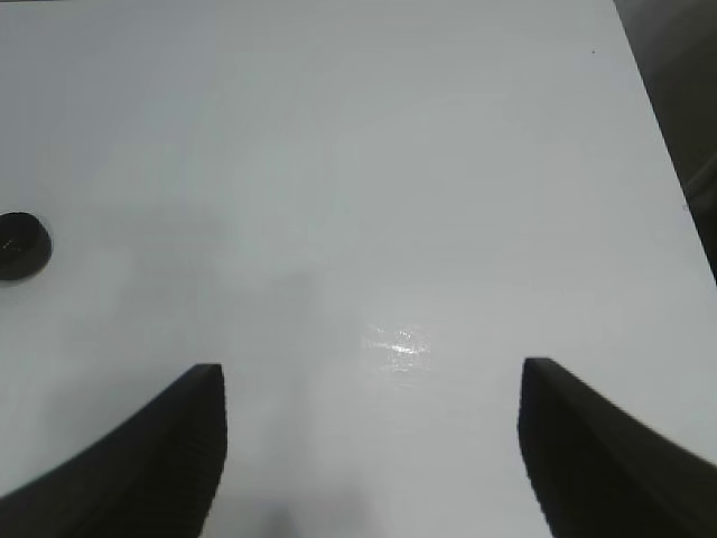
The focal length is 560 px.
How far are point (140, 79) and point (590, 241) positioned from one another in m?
0.410

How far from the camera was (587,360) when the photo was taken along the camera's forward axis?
375 millimetres

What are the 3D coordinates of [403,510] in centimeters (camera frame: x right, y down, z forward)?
(2.5, 14.7, 31.8)

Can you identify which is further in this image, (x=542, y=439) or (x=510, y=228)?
(x=510, y=228)

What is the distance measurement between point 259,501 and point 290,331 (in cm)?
10.6

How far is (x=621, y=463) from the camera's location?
0.078 m

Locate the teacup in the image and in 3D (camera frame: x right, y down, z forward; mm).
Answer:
(20,246), at (-227, -3, 381)

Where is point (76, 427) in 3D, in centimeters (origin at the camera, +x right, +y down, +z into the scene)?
(-16.7, 10.6, 33.6)

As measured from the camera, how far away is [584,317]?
0.392 m

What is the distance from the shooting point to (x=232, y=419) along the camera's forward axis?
34.3 centimetres

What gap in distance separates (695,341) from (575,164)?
0.551 feet

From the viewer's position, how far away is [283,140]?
0.477m

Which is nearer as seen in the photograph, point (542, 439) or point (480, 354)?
point (542, 439)

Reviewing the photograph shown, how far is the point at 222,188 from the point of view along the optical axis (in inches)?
17.48

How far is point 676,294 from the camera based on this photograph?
40.7 cm

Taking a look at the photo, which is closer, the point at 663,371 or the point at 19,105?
the point at 663,371

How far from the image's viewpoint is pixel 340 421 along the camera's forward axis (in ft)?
1.130

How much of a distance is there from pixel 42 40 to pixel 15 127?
11.6 cm
